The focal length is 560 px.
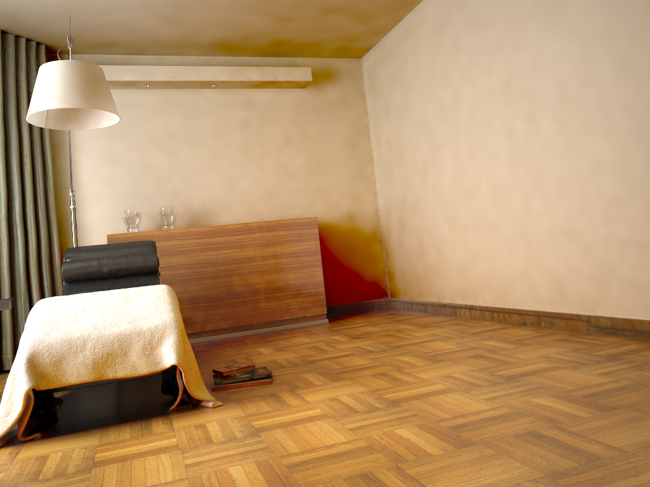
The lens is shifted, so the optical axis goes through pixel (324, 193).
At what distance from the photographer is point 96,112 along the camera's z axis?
3142mm

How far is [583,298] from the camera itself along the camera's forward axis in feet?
10.0

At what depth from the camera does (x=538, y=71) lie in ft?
10.7

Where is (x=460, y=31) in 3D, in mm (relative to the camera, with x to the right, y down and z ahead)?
(961, -1147, 3974)

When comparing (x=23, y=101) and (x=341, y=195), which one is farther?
(x=341, y=195)

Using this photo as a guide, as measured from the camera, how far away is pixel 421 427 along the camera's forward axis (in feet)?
5.79

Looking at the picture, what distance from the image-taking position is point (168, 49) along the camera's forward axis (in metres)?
4.84

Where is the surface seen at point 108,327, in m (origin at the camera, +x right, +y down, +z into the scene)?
(-0.88, 0.54, 2.27)

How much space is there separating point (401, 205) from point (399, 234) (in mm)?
270

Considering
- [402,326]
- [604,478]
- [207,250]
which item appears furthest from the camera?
[207,250]

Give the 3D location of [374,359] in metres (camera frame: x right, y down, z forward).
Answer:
(0.26, 0.87, 2.93)

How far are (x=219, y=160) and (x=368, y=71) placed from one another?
1.70m

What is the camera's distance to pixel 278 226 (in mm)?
4648

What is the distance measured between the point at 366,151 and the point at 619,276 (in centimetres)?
300

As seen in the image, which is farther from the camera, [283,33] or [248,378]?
[283,33]

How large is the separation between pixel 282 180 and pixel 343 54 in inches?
54.5

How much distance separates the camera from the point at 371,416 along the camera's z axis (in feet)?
6.37

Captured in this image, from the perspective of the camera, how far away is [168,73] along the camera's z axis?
4.74 metres

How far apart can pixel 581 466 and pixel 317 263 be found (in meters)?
3.43

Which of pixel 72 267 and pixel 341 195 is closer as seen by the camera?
pixel 72 267

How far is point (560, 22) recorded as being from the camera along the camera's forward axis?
3.08m

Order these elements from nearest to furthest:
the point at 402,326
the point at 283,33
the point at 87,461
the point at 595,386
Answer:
the point at 87,461 → the point at 595,386 → the point at 402,326 → the point at 283,33

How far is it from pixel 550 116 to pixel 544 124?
0.06 m
